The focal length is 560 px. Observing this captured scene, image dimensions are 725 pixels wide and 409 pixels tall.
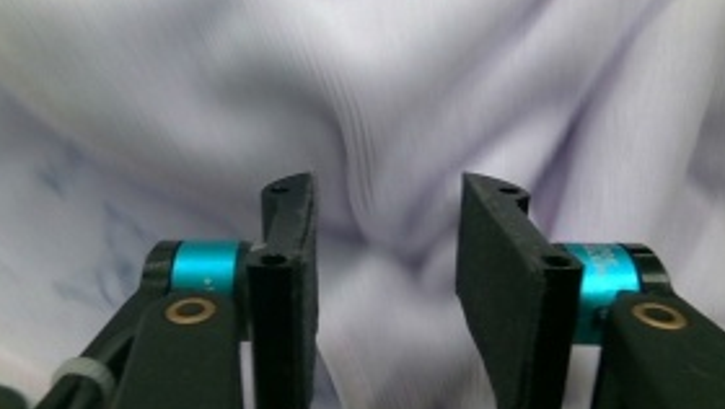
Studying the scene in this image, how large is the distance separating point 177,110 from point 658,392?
0.092 meters

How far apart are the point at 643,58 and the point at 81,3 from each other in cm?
13.8

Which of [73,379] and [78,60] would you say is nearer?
[73,379]

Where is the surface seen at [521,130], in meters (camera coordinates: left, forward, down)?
(-0.040, 0.145, -0.019)

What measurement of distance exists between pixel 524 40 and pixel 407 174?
0.153 ft

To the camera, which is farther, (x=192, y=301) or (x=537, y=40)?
(x=537, y=40)

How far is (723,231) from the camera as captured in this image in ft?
0.546

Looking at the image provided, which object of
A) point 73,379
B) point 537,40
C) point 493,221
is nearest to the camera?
point 73,379

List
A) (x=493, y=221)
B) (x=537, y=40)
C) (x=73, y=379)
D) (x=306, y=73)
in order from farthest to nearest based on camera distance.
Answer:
(x=537, y=40)
(x=306, y=73)
(x=493, y=221)
(x=73, y=379)

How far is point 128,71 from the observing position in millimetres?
101

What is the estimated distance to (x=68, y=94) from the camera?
10.1 centimetres

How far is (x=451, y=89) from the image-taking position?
0.434ft

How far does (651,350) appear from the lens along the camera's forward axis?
67 mm

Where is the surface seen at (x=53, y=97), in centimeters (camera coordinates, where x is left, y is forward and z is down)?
(5.8, 10.1, -2.0)

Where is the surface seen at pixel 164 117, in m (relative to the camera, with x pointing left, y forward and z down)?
(0.039, 0.109, -0.017)

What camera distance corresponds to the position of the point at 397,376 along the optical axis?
4.63 inches

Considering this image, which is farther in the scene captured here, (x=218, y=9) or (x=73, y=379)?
(x=218, y=9)

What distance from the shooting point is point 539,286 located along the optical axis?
0.243 ft

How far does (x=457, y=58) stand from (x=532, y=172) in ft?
0.118

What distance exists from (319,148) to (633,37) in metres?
0.095

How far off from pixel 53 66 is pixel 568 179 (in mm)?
123

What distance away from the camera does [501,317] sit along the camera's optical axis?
3.36 inches

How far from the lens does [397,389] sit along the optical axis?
4.63 inches
